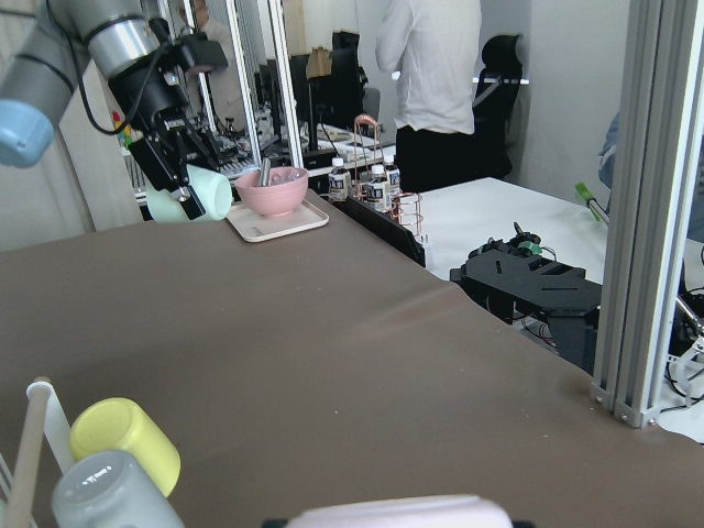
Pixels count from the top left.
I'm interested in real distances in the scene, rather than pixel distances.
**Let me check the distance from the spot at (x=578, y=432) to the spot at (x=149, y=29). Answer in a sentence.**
A string stretched from the spot at (x=578, y=432) to the spot at (x=149, y=29) would measure 26.3 in.

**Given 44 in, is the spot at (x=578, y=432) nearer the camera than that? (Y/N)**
Y.

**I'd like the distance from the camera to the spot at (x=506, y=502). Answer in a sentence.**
From the viewpoint of this photo, the spot at (x=506, y=502) is 19.0 in away.

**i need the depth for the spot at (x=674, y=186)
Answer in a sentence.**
The spot at (x=674, y=186) lies at roughly 17.4 in from the camera.

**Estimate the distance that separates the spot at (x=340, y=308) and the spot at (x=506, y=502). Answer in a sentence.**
The vector from the spot at (x=340, y=308) to the spot at (x=506, y=502) has a length of 17.4 in.

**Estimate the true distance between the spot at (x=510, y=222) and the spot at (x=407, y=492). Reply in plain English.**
Straight-line distance, the spot at (x=510, y=222) to the spot at (x=407, y=492): 40.3 in.

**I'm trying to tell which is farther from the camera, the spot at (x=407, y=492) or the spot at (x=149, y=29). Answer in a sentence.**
Of the spot at (x=407, y=492) and the spot at (x=149, y=29), the more remote from the camera is the spot at (x=149, y=29).

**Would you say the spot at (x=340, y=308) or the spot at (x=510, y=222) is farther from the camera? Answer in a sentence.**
Out of the spot at (x=340, y=308) and the spot at (x=510, y=222), the one further from the camera is the spot at (x=510, y=222).

